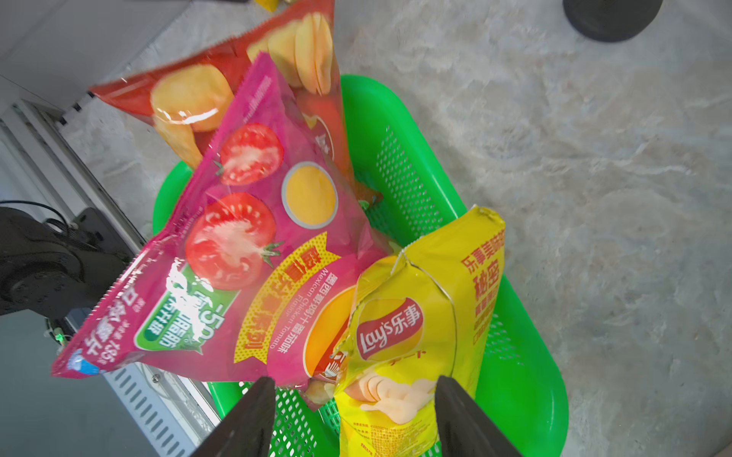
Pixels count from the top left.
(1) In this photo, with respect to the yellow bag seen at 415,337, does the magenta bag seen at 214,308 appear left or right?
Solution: left
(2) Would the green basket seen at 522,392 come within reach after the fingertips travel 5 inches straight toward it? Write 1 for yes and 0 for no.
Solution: 0
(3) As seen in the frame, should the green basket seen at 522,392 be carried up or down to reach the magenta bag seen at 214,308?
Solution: up
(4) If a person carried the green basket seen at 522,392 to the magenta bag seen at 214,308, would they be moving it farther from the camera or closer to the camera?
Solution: closer
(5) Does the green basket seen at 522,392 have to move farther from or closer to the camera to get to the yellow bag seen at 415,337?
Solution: closer
